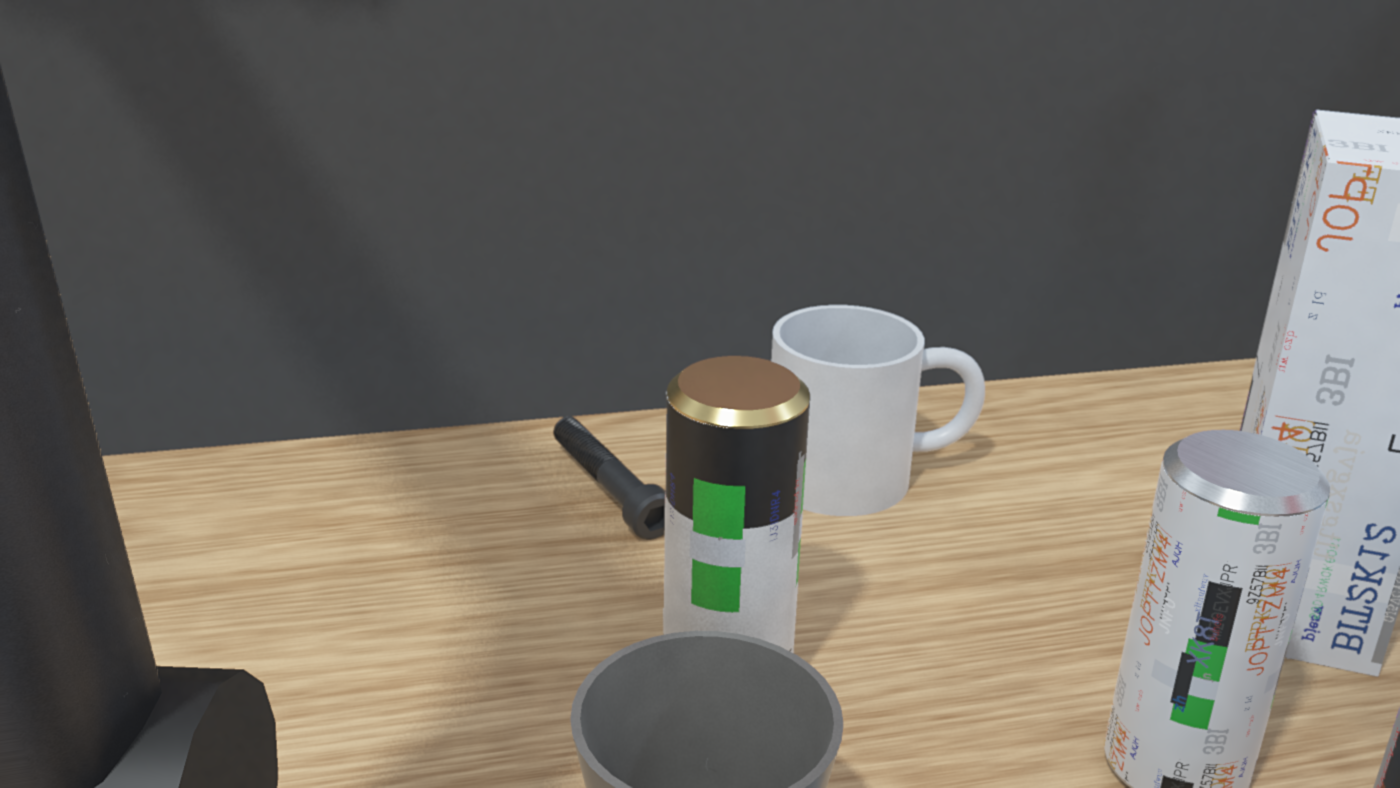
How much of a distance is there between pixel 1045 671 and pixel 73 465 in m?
0.412

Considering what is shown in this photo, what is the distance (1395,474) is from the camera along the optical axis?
523mm

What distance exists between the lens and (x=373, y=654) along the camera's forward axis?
561 millimetres

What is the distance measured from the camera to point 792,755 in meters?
0.449

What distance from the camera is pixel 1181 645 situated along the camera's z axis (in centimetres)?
46.0

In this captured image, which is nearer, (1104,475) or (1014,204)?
(1104,475)

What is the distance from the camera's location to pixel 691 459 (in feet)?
1.595

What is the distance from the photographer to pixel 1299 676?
22.13 inches

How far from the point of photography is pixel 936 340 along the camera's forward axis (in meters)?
0.946

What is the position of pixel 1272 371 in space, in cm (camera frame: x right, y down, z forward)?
(22.7, -0.9, 53.4)

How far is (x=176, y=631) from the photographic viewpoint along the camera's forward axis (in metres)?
0.572

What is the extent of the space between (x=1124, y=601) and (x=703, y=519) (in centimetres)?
22.6

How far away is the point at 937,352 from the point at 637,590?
0.193 metres

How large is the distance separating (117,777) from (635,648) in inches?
7.36

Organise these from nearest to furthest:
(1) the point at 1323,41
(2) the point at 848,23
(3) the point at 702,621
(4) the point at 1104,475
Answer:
(3) the point at 702,621 → (4) the point at 1104,475 → (2) the point at 848,23 → (1) the point at 1323,41

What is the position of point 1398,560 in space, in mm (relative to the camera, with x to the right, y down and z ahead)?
(279, 67, 538)

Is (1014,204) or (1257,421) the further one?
(1014,204)
